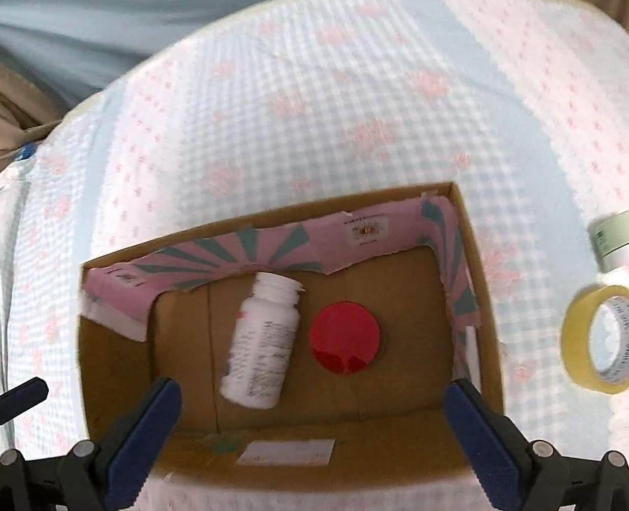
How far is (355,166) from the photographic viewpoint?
0.971 ft

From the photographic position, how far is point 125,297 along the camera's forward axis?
26.9 cm

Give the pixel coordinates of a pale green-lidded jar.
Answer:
[625,240]

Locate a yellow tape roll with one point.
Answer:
(607, 347)

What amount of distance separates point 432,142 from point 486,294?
0.631ft

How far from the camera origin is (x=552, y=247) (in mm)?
229

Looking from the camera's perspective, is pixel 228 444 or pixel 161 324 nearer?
pixel 228 444

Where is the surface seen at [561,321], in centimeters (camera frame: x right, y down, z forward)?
(22.1, 5.2, 21.1)

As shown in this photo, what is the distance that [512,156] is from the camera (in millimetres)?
260

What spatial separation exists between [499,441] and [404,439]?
13.9 cm

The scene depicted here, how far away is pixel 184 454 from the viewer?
201 mm

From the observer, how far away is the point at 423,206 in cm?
18.9

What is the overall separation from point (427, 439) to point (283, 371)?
0.123 m

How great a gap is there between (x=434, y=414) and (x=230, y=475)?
16.1 cm

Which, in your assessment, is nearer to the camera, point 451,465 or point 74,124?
point 451,465

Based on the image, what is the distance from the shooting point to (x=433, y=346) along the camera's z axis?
0.234 m

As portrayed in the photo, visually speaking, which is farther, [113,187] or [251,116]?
[113,187]

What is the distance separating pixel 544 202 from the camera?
241mm

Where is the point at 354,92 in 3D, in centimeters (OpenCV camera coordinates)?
(4.6, -18.8, 32.3)
